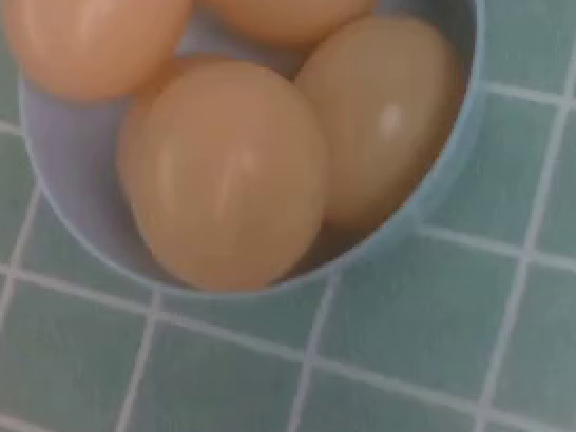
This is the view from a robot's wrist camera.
Operator: Which is more close to camera, the point at (302, 232) or the point at (165, 365)?
Robot: the point at (302, 232)
Operator: How much distance separates the camera from the point at (541, 138)?
Robot: about 314 millimeters
Operator: What's the length of the vector from the point at (541, 138) to the point at (302, 232)?
Robot: about 76 millimeters
Operator: Tell me if the point at (494, 315) is nearer to the camera than 500 millimeters. (Y/N)
Robot: Y
Operator: the point at (83, 222) further than 150 millimeters from cam
(Y/N)
Robot: Y
Operator: how far is it the point at (304, 62) to the point at (480, 247)
Robot: about 65 millimeters
